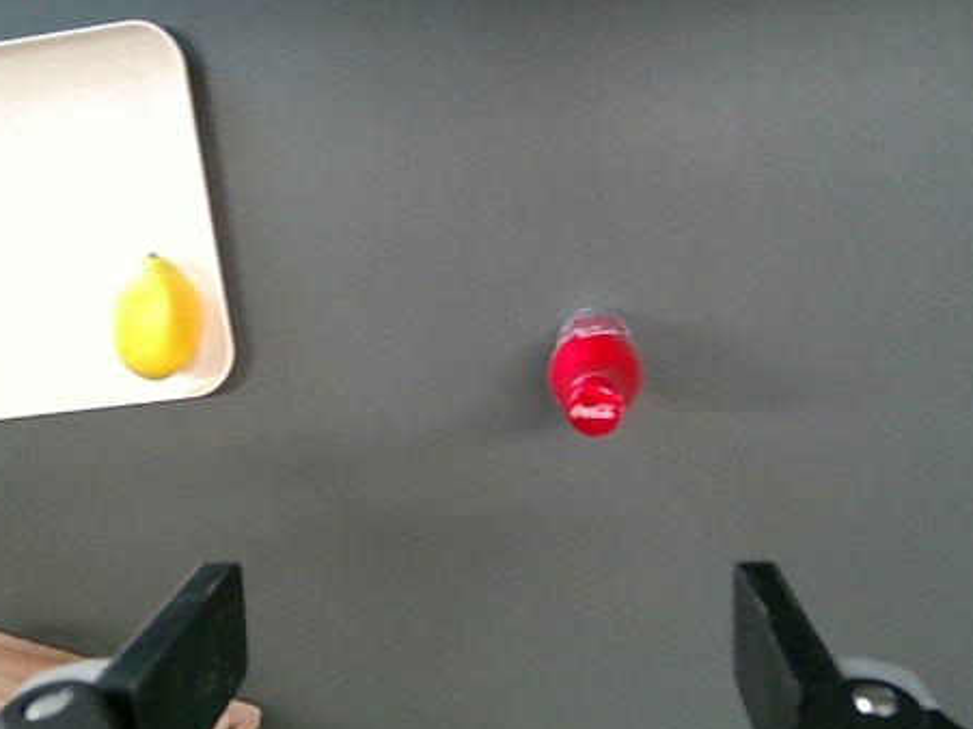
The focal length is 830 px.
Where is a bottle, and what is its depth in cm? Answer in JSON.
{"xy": [596, 367], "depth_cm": 42.2}
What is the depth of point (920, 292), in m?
0.559
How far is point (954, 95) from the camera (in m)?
0.545
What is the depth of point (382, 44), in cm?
56.9
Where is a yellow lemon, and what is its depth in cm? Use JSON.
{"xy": [160, 307], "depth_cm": 55.8}
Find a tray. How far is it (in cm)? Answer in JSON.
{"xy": [11, 177], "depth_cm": 59.8}
